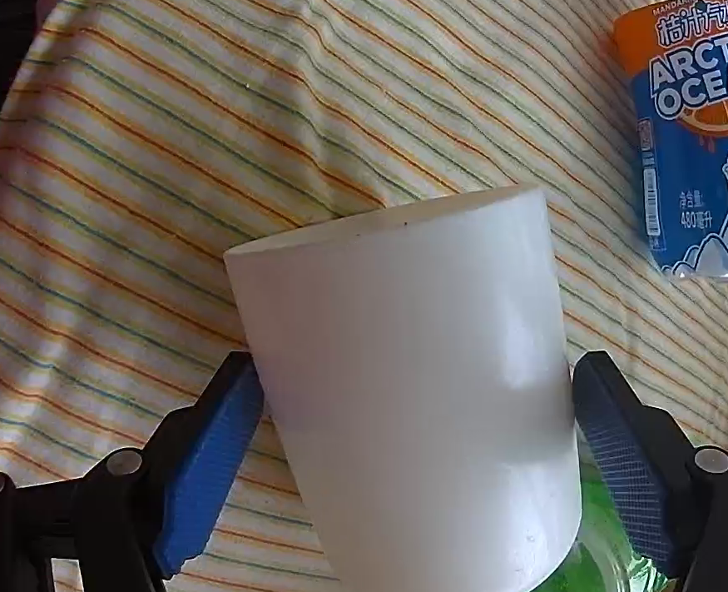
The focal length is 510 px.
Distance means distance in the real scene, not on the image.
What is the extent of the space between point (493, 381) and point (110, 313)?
94mm

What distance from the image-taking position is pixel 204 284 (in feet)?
0.433

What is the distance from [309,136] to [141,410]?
89mm

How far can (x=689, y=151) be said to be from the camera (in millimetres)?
171

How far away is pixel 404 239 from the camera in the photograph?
7.9cm

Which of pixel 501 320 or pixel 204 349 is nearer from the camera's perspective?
pixel 501 320

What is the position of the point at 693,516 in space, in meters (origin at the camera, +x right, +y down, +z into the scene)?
(0.048, 0.036, 0.061)

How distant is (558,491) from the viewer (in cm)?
9.9

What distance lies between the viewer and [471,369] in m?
0.085

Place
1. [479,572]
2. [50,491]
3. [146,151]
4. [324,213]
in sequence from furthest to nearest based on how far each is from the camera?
[324,213]
[146,151]
[479,572]
[50,491]

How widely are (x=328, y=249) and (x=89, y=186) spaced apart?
2.97 inches

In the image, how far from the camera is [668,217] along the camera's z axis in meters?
0.186

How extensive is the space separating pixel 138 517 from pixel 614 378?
0.295 ft

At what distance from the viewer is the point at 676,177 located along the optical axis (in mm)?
179

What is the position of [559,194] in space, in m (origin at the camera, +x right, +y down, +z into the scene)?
(0.077, -0.039, 0.189)

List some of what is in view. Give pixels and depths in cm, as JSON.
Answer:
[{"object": "cup", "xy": [419, 403], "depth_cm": 8.6}, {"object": "table", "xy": [553, 100], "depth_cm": 18.4}]

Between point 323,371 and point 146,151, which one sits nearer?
point 323,371

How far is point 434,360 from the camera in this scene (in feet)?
0.276
